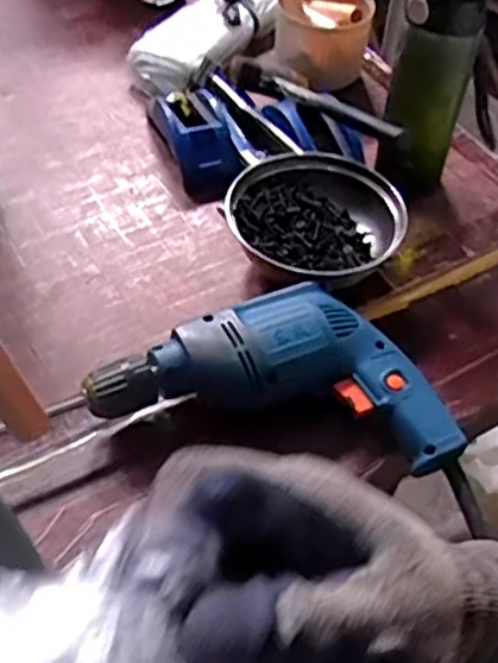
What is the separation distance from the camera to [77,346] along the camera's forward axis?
24.18 inches

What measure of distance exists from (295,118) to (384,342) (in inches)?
11.87

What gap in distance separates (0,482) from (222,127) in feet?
1.333

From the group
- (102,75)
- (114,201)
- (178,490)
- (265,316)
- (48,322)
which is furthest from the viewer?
(102,75)

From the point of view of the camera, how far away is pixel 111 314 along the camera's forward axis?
0.636 meters

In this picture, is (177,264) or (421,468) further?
(177,264)

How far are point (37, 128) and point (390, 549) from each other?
2.326ft

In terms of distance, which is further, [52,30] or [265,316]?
[52,30]

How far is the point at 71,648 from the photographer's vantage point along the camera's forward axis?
0.156m

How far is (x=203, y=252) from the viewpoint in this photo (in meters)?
0.685

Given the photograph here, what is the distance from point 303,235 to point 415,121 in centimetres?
17.8

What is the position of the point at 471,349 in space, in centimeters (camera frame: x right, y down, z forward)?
(19.4, 1.6, 64.0)

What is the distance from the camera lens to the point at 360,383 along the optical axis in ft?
1.815

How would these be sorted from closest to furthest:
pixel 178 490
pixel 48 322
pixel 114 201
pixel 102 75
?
pixel 178 490 → pixel 48 322 → pixel 114 201 → pixel 102 75

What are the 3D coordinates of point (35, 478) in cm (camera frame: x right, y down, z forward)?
(-15.3, 10.5, 53.0)

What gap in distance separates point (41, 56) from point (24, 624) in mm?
845

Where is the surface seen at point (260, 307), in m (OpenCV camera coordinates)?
(0.009, -0.018, 0.571)

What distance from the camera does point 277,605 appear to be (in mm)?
182

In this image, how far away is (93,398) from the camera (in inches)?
20.72

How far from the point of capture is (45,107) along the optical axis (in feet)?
2.717

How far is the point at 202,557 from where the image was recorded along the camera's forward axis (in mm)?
177

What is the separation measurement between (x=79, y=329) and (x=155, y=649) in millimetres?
483

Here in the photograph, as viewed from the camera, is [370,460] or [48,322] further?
[48,322]
